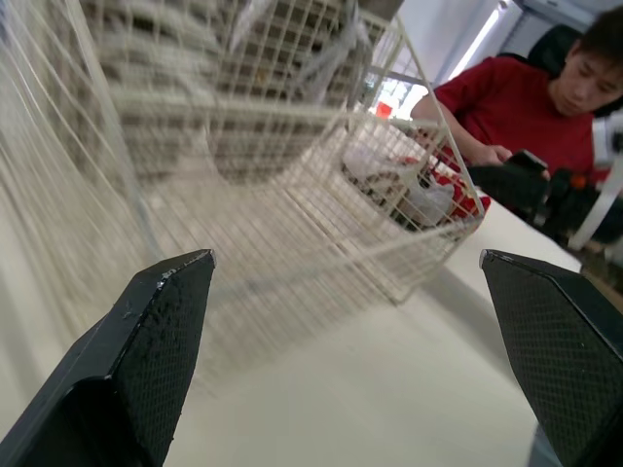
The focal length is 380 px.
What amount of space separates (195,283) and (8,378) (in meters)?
0.140

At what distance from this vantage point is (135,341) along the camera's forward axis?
6.0 cm

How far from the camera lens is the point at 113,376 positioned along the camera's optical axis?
55 mm

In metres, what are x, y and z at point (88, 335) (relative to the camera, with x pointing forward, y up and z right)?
(0.062, -0.017, -0.037)

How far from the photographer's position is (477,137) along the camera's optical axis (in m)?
1.097

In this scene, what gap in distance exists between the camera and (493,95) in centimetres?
109.6

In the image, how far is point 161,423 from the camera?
6.7 cm

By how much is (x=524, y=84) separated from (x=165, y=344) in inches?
49.07

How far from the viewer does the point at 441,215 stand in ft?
1.356

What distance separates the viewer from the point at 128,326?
2.42 inches

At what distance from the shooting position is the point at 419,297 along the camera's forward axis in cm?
35.0

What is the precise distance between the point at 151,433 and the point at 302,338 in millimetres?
194

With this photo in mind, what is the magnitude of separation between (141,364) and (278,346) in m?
0.184

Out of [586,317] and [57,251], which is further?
[57,251]

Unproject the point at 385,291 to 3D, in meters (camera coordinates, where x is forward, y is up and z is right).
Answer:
(0.330, -0.051, 0.061)

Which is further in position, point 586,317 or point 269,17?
point 269,17
